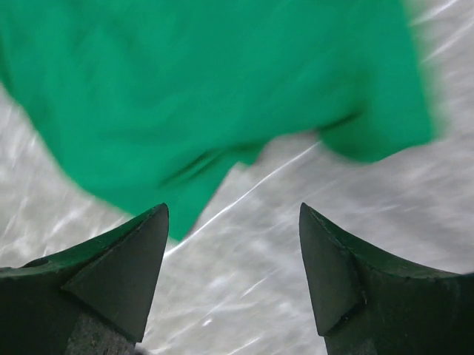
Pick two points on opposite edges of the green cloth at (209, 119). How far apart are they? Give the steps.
True span ≈ 32.1 cm
Opposite edges: (30, 119), (430, 119)
Span in the image = 430 - 30 = 400 px
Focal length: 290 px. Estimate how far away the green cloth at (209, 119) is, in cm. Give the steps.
Depth = focal length × true span / span in the image = 290 × 32.1 / 400 = 23.3 cm
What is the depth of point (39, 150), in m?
0.251
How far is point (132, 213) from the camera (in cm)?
25.9
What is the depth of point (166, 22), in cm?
21.3
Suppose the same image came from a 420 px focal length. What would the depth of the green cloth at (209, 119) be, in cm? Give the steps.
Depth = focal length × true span / span in the image = 420 × 32.1 / 400 = 33.7 cm
